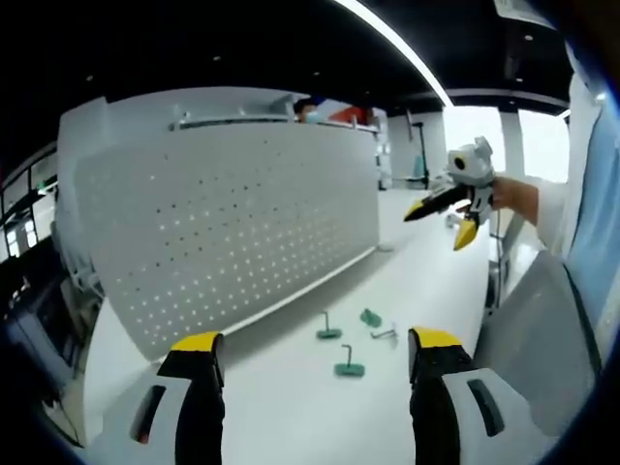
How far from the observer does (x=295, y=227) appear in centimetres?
42.3

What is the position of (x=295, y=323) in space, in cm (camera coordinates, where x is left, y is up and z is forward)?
(3.3, -16.5, 37.2)

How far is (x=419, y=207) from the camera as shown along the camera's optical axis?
328 millimetres

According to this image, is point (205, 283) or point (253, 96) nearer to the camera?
point (205, 283)

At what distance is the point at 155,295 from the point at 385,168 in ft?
16.06

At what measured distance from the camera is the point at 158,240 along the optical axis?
0.25 m

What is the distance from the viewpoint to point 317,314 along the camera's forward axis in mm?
391

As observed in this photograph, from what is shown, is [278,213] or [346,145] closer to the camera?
[278,213]

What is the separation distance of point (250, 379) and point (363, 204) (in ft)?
1.66

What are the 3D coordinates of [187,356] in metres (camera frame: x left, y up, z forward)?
(0.059, -0.056, 0.071)

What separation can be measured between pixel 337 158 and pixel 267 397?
1.636 ft

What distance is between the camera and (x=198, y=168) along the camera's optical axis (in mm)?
273

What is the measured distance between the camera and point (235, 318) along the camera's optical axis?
0.36 m

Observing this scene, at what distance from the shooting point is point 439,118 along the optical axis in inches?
152.30

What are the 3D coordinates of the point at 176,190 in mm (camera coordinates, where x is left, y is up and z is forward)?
(205, 70, 256)

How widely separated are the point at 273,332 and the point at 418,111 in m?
5.95

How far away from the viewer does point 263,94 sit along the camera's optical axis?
2.58 m

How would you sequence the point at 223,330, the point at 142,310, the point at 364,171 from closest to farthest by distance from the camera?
the point at 142,310 → the point at 223,330 → the point at 364,171

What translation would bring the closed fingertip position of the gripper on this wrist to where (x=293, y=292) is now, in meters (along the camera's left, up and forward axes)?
(0.042, -0.072, 0.322)

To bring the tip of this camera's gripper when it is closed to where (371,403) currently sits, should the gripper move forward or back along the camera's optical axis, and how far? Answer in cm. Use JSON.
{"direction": "forward", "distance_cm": 6.7}

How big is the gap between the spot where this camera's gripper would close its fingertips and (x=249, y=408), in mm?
212

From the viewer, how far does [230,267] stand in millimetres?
339

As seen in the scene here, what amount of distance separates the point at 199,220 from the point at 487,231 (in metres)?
0.98

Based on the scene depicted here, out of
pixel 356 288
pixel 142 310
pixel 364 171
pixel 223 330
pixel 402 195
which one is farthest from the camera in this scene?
pixel 402 195

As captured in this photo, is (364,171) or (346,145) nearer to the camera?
(346,145)

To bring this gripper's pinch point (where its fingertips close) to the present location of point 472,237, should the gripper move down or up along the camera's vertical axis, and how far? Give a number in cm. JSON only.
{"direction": "up", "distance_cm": 4.9}

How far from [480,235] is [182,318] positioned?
0.95 meters
